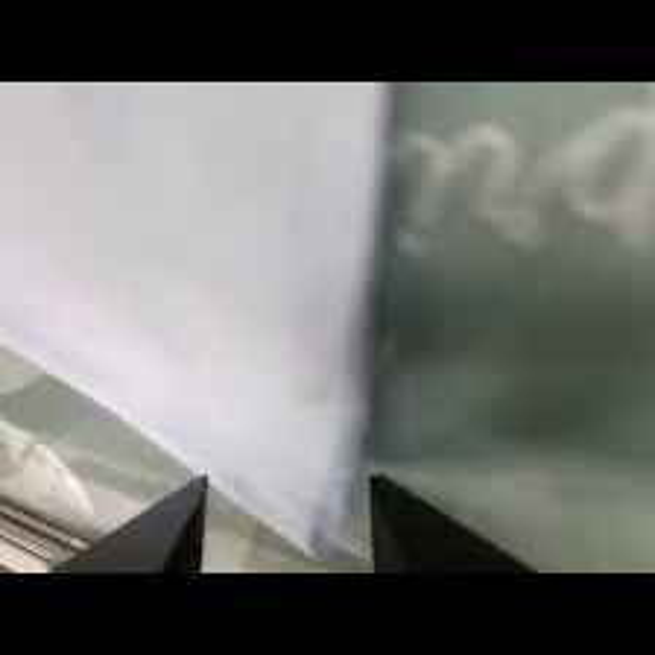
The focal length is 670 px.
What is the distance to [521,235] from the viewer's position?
0.122 m

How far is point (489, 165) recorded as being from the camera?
0.383 ft

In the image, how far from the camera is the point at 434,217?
129mm

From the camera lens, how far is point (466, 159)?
118 mm

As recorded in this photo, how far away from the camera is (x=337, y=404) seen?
0.600 feet

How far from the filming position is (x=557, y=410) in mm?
144

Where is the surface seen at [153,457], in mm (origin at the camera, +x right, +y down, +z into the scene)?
(-52, 38, 268)

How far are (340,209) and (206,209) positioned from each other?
0.037 m

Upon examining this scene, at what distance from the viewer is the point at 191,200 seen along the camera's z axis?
6.33 inches

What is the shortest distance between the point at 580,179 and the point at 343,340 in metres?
0.068

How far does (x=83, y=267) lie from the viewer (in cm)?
20.5

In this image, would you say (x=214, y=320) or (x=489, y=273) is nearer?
(x=489, y=273)

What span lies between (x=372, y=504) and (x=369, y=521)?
0.091 feet

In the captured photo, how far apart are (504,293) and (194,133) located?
74mm

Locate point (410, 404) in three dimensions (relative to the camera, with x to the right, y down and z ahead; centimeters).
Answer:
(3.2, 1.0, 16.7)

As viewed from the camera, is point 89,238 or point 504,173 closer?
point 504,173

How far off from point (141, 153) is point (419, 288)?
73 millimetres

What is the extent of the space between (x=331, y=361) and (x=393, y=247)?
4.2 centimetres

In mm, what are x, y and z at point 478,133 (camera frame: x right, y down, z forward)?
(33, -39, 114)

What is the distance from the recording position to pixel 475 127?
11.4cm
